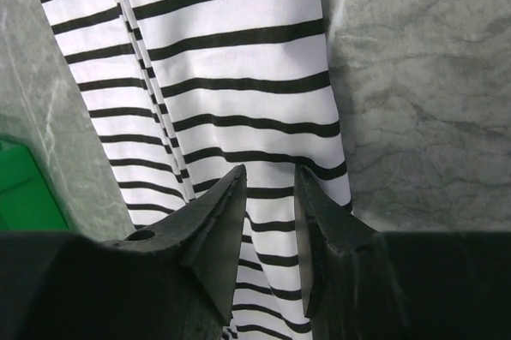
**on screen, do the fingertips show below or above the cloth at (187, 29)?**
Below.

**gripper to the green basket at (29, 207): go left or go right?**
Left.

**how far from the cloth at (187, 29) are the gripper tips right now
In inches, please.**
2.8 inches.

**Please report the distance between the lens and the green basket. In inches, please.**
14.7 inches.

